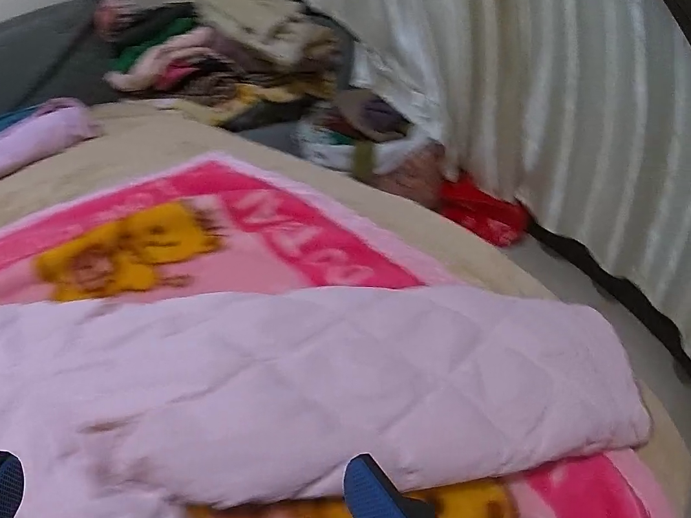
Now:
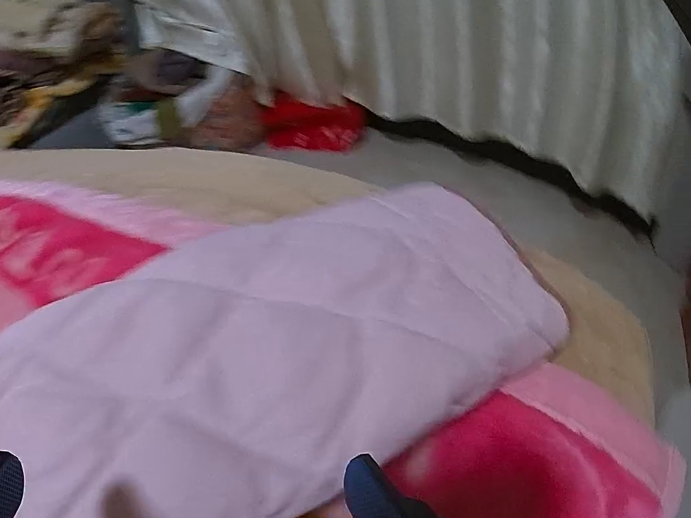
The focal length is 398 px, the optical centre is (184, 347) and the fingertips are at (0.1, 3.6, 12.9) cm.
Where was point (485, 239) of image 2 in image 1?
[618, 358]
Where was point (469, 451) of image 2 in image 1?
[581, 481]
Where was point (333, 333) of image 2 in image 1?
[538, 378]
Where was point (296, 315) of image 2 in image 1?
[520, 358]
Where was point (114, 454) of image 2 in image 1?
[420, 400]
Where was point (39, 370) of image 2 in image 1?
[353, 330]
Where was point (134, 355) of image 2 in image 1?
[427, 345]
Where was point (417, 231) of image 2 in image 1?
[580, 337]
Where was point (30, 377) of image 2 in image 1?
[346, 332]
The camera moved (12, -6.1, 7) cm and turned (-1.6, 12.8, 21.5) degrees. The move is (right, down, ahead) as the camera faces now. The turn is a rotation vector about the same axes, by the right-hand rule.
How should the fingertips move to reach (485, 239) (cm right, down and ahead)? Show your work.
Same point in image 1: (618, 358)
Lens distortion: too large to triangulate
Estimated depth ≈ 19.6 cm
Right of the camera ≈ 19.5 cm
Down from the camera ≈ -7.0 cm
Offset = (right, down, depth) - fingertips = (19.5, -7.0, 19.6) - (0.1, 3.6, 12.9) = (19.4, -10.6, 6.7) cm
Between the fingers? no
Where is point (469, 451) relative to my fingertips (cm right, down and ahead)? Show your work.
Same point in image 1: (581, 481)
Lens distortion: too large to triangulate
Estimated depth ≈ 14.5 cm
Right of the camera ≈ 13.2 cm
Down from the camera ≈ 4.8 cm
Offset = (right, down, depth) - fingertips = (13.2, 4.8, 14.5) - (0.1, 3.6, 12.9) = (13.1, 1.2, 1.6) cm
Between the fingers? no
